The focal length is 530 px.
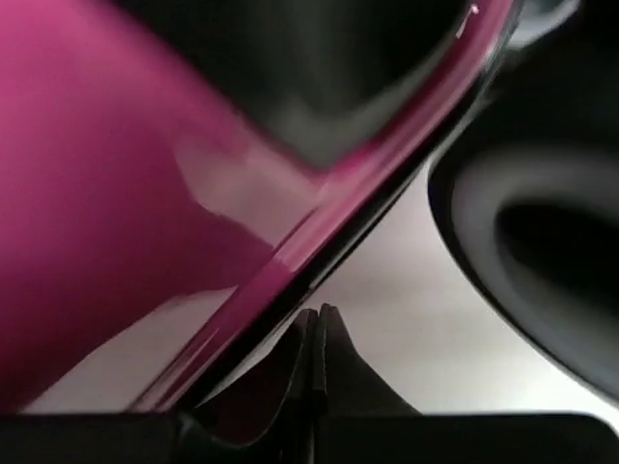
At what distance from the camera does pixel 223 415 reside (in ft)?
0.25

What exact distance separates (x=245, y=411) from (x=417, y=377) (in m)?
0.16

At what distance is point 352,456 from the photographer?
3.1cm

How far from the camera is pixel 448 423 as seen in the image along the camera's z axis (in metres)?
0.03

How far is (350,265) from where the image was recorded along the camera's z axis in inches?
9.19

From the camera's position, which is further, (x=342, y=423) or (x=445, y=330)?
(x=445, y=330)

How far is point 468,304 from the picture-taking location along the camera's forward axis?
0.729 ft

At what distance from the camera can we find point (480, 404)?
21.9 cm

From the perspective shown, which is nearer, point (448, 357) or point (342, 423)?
point (342, 423)

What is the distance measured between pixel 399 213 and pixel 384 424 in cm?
20.2

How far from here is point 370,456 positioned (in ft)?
0.10

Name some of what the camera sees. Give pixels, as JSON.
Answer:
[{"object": "wheel", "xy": [604, 261]}]

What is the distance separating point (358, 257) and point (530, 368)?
0.09 meters

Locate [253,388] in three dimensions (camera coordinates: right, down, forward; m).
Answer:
(-0.009, 0.026, 0.089)

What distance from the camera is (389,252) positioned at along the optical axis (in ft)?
0.76

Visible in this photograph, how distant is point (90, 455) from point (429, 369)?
208mm

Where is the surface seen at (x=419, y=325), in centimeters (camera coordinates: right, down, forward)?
(4.8, 4.1, 22.6)

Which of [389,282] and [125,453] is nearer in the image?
[125,453]
